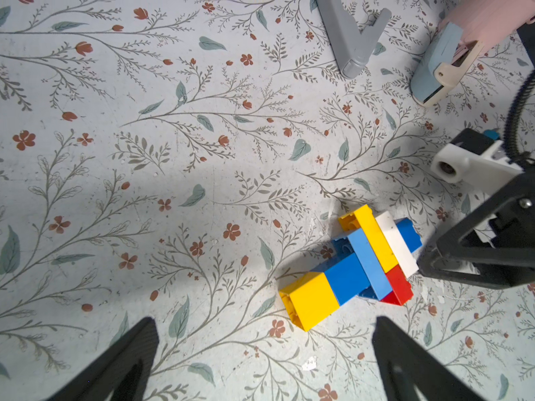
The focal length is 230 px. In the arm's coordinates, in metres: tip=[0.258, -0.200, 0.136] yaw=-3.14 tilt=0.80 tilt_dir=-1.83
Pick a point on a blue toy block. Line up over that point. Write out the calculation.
Blue toy block: at (353, 267)
Going straight down, the gripper lands at: (228, 298)
Offset right in the picture: about 0.108 m
Offset up in the picture: about 0.026 m
Picture right, in the arm's axes = (cos(yaw), sin(yaw)) = (cos(-3.14), sin(-3.14)) = (-1.000, -0.002)
Picture up, in the arm's axes = (-sin(yaw), cos(yaw)) = (0.002, -1.000)
Move = offset right * picture right + offset up * picture up = 0.108 * (-1.000, -0.002) + 0.026 * (0.002, -1.000) = (-0.108, -0.026) m
Target = tip + move = (0.258, -0.200) + (-0.108, -0.026) = (0.150, -0.226) m
Distance to move = sqrt((-0.108)^2 + (-0.026)^2) = 0.111 m
Lined up before moving (within 0.02 m)? 0.111 >= 0.02, so no
